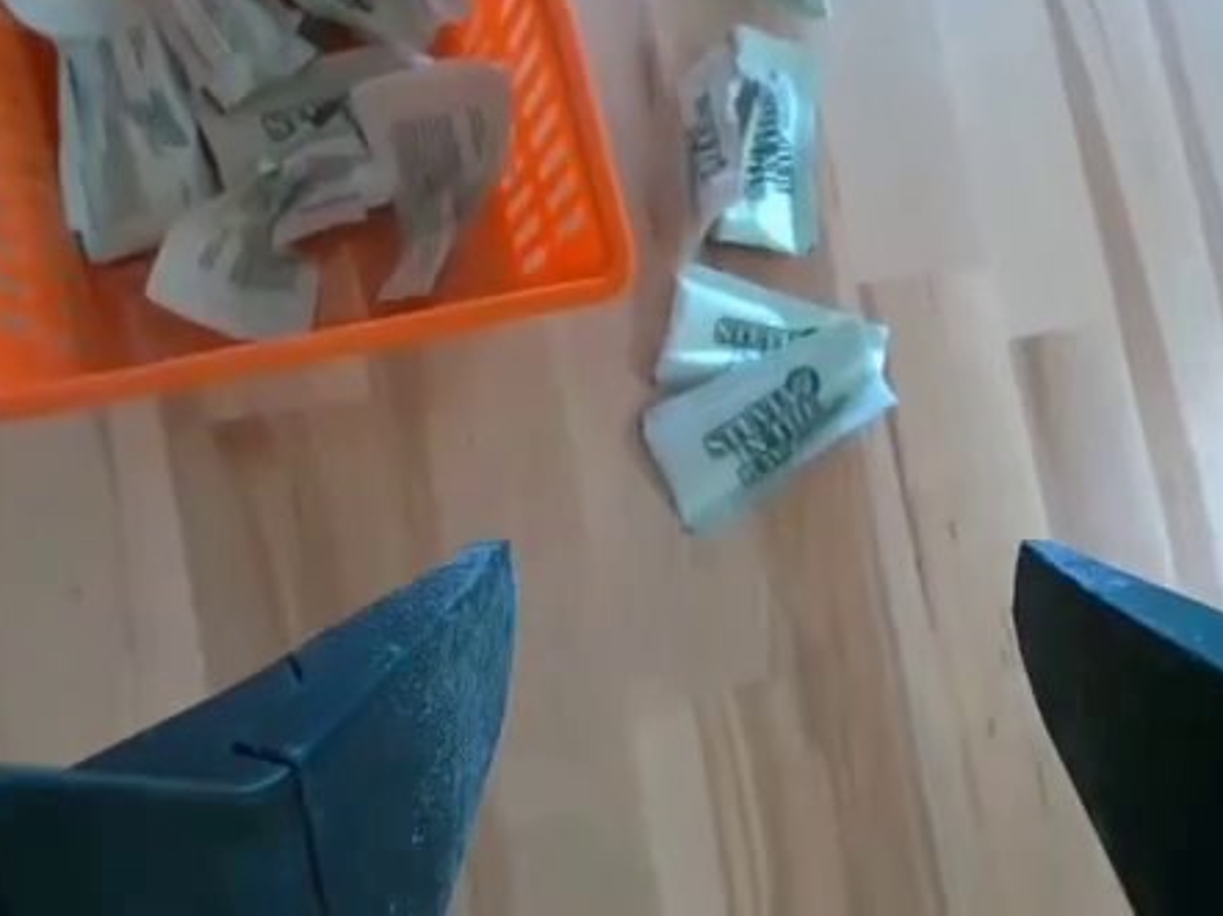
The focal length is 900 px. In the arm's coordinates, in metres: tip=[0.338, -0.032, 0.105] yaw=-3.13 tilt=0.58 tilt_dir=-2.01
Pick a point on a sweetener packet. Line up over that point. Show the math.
Sweetener packet: at (742, 322)
Going straight down, the gripper lands at: (600, 569)
Gap right in the image ≈ 0.035 m
Gap up in the image ≈ 0.064 m
Image right, in the arm's axes = (cos(yaw), sin(yaw)) = (cos(-3.13), sin(-3.13)) = (-1.000, -0.012)
Image up, in the arm's axes = (-sin(yaw), cos(yaw)) = (0.012, -1.000)
Move = gap right * image right + gap up * image up = 0.035 * (-1.000, -0.012) + 0.064 * (0.012, -1.000) = (-0.034, -0.064) m
Goal = tip + move = (0.338, -0.032) + (-0.034, -0.064) = (0.304, -0.096) m
Length of the move = sqrt((-0.034)^2 + (-0.064)^2) = 0.072 m
Lined up before the move (within 0.02 m)? 0.072 >= 0.02, so no
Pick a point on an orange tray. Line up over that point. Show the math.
Orange tray: at (48, 333)
Going straight down, the gripper lands at: (600, 569)
Gap right in the image ≈ -0.111 m
Gap up in the image ≈ 0.043 m
Image right, in the arm's axes = (cos(yaw), sin(yaw)) = (cos(-3.13), sin(-3.13)) = (-1.000, -0.012)
Image up, in the arm's axes = (-sin(yaw), cos(yaw)) = (0.012, -1.000)
Move = gap right * image right + gap up * image up = -0.111 * (-1.000, -0.012) + 0.043 * (0.012, -1.000) = (0.112, -0.042) m
Goal = tip + move = (0.338, -0.032) + (0.112, -0.042) = (0.450, -0.074) m
Length of the move = sqrt(0.112^2 + (-0.042)^2) = 0.120 m
Lined up before the move (within 0.02 m)? 0.120 >= 0.02, so no
